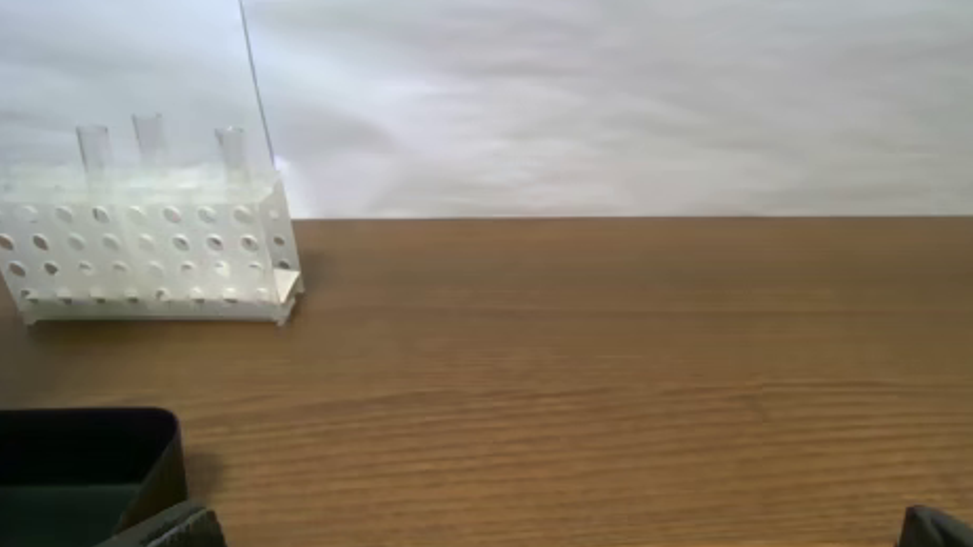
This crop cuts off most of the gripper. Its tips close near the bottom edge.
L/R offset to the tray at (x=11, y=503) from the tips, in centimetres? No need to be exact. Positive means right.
-27
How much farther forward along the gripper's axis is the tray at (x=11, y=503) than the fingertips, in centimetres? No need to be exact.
14
